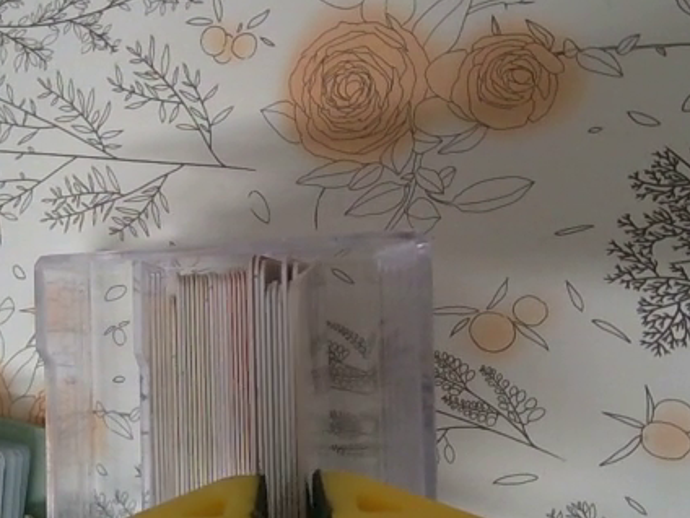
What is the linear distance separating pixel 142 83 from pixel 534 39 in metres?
0.118

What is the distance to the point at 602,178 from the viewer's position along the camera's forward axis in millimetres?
168

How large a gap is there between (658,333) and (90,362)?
6.47 inches

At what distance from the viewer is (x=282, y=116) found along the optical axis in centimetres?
18.8

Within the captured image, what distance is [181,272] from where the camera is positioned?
0.123 meters

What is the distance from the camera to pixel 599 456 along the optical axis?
0.166 metres

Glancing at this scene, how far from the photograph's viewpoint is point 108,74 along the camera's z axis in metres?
0.202

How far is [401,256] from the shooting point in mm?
178

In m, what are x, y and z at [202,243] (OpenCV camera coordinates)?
(-0.044, -0.005, 0.192)

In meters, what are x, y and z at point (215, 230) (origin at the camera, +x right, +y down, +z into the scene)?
(-0.040, -0.009, 0.191)

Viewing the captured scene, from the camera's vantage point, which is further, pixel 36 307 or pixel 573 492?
pixel 36 307

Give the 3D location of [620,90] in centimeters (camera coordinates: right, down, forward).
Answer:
(7.0, -4.3, 16.8)

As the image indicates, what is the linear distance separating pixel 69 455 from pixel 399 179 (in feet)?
0.451

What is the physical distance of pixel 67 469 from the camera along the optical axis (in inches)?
7.86

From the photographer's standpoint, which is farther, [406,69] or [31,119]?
[31,119]

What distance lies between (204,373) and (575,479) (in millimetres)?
104

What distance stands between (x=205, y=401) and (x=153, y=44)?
0.131 meters

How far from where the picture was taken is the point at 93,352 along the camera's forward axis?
0.199 metres

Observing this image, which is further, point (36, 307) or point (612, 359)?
point (36, 307)

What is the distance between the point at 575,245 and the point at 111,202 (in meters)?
0.139

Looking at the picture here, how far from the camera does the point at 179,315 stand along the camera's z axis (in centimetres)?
12.0
